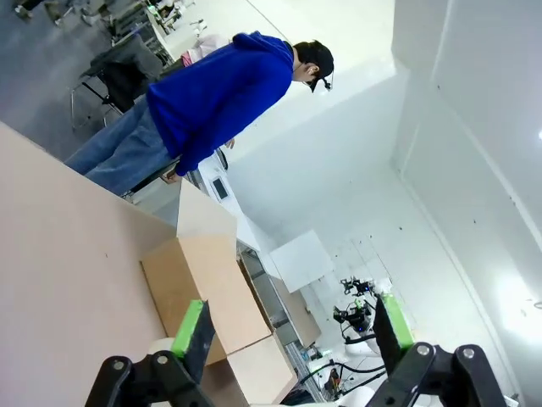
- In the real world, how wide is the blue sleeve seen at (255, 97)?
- 122 millimetres
